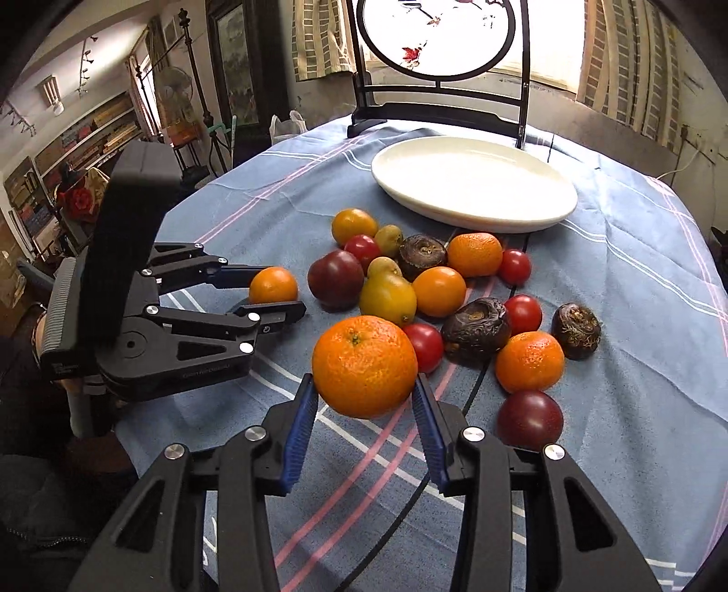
1. How far into the scene is the surface at <165, 109>, counting from the camera, in inches? Leave out the unit.
67.7
2. Tell me which of the surface at <543, 183> and the surface at <263, 308> is more distant from the lens.
surface at <543, 183>
3. Quick one: depth of the surface at <492, 402>, in inches? Leave out the unit.
5.9
